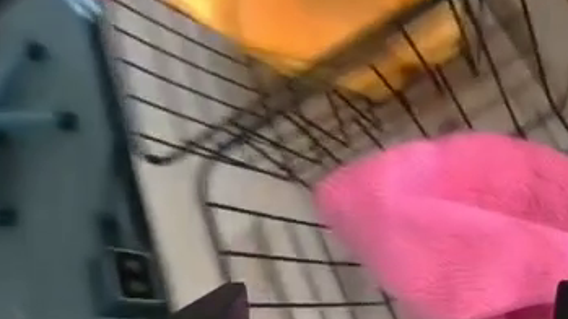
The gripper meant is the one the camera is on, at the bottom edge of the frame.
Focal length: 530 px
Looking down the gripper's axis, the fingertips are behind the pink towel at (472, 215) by 16.0 centimeters.
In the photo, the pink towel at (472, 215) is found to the right of the gripper.
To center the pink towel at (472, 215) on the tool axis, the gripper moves 5.1 centimeters to the right and 4.0 centimeters down.
